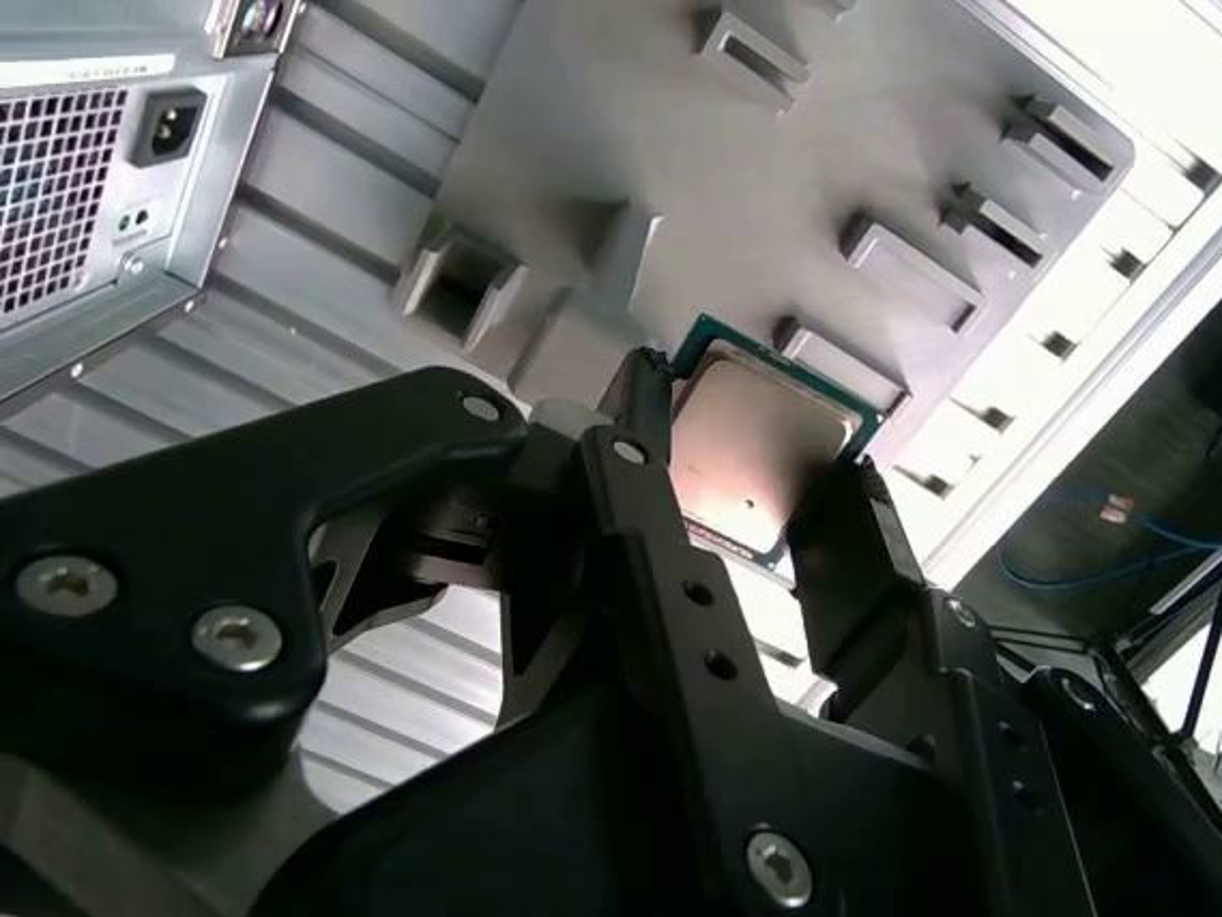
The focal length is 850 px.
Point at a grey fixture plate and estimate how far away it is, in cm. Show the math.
Pixel: (604, 112)
Opposite edges: (509, 38), (1033, 280)
Apparent size = √((1033 − 509)² + (280 − 38)²) = 577 px
Real size ≈ 21.5 cm
Distance from the camera = focal length × real size ÷ apparent size = 850 × 21.5 ÷ 577 = 31.7 cm
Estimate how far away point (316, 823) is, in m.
0.065
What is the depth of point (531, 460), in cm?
11.1
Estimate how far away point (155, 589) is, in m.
0.065
